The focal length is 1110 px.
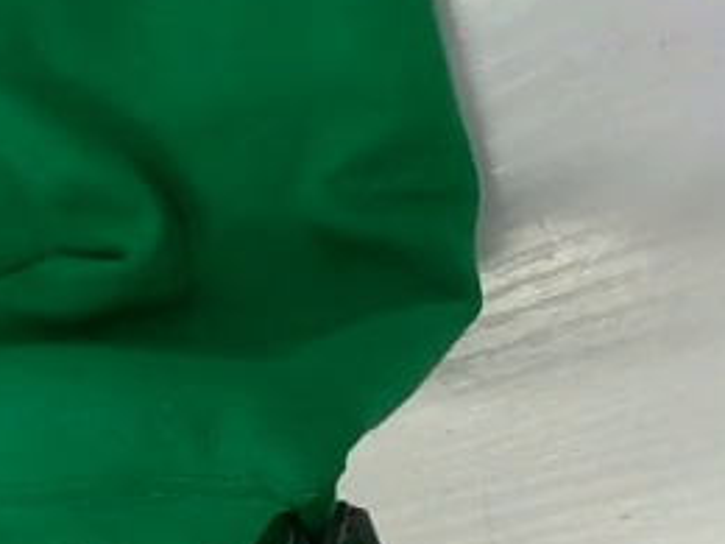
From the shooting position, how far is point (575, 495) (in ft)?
0.705

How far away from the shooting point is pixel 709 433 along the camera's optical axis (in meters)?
0.202

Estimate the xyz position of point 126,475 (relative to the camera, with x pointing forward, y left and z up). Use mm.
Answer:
(179, 39, -34)

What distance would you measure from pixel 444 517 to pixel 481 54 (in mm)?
95

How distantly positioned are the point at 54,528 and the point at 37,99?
0.247 feet

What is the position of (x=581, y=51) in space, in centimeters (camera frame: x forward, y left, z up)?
(18.2, -3.5, 3.5)

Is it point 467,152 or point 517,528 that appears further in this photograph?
point 517,528

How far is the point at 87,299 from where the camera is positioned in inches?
8.02

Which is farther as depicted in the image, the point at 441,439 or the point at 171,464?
the point at 441,439

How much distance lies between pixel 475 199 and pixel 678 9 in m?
0.044

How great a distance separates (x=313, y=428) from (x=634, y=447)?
0.070 meters

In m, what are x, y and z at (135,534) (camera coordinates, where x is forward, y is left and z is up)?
(0.183, 0.039, -0.044)

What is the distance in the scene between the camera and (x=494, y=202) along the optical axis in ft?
0.643

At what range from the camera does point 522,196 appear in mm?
194

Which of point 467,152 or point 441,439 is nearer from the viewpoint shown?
point 467,152

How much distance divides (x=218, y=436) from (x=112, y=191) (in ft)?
0.178

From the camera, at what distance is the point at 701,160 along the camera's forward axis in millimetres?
184

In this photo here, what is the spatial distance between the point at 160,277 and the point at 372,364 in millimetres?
45

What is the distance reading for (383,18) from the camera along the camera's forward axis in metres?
0.183

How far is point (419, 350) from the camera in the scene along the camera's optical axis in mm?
192

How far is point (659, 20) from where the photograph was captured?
0.177m
